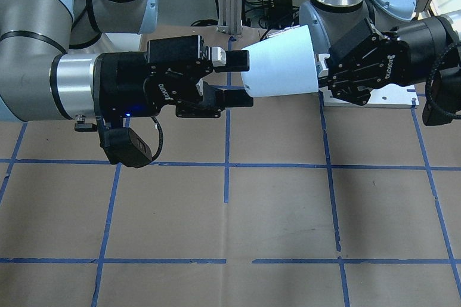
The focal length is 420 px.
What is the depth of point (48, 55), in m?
0.478
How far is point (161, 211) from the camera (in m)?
0.903
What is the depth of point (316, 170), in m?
0.977
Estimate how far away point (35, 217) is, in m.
0.877
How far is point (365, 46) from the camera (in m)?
0.480
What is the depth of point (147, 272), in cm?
83.4
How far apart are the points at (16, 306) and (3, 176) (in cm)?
31.2
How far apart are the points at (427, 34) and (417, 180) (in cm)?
54.3
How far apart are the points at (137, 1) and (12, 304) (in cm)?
67.0
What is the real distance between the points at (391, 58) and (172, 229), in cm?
56.3
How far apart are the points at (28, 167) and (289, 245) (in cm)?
61.3
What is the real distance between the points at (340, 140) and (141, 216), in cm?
50.5
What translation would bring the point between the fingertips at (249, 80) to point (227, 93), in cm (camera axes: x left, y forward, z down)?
2.9, 4.5, 0.4
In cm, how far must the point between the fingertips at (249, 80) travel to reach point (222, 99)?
5.9
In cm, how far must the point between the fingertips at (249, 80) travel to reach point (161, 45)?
11.1
